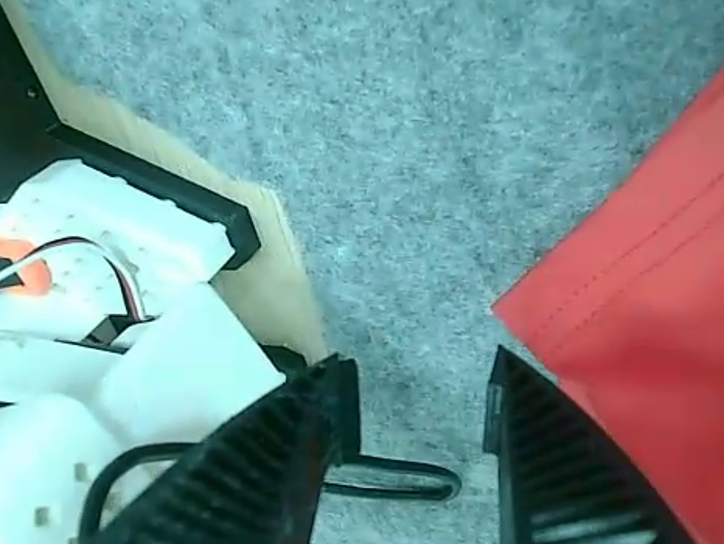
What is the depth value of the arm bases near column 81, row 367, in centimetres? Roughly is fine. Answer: ~18 centimetres.
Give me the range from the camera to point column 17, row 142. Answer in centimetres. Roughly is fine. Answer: ~20 centimetres.
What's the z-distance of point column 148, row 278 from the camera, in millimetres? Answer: ~191 millimetres.
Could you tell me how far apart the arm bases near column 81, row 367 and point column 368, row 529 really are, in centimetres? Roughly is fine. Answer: ~13 centimetres.
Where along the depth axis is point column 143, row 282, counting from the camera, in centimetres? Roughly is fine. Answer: ~19 centimetres.
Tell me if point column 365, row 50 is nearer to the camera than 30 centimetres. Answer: Yes.
